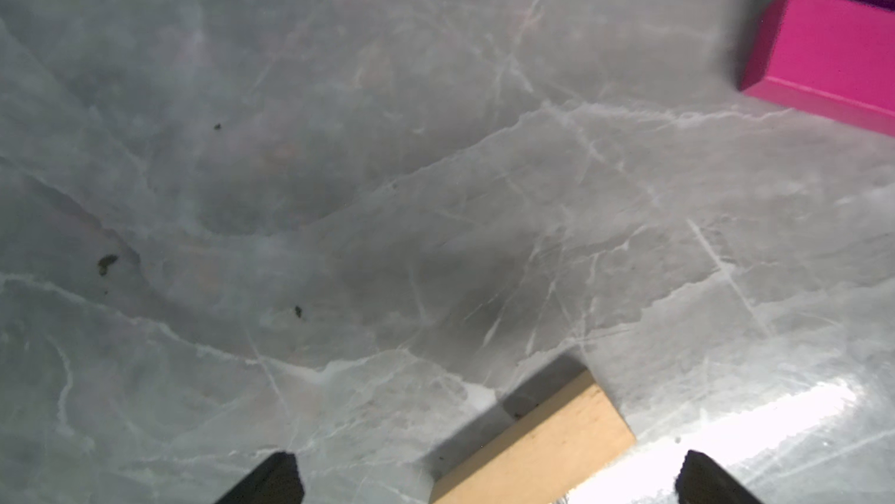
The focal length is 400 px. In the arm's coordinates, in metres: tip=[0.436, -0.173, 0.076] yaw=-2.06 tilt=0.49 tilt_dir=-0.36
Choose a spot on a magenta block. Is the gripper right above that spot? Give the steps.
Magenta block: pixel (845, 60)
Going straight down, the gripper lands at: (510, 389)
Error right in the picture ≈ 0.109 m
Error up in the picture ≈ 0.107 m
Picture right, in the arm's axes = (cos(yaw), sin(yaw)) = (cos(-2.06), sin(-2.06)) = (-0.470, -0.883)
Picture up, in the arm's axes = (-sin(yaw), cos(yaw)) = (0.883, -0.470)
Move = error right * picture right + error up * picture up = 0.109 * (-0.470, -0.883) + 0.107 * (0.883, -0.470) = (0.043, -0.147) m
New position = tip + move = (0.436, -0.173) + (0.043, -0.147) = (0.479, -0.320) m
Distance to move = sqrt(0.043^2 + (-0.147)^2) = 0.153 m
Lined up (within 0.02 m)? 0.153 >= 0.02, so no
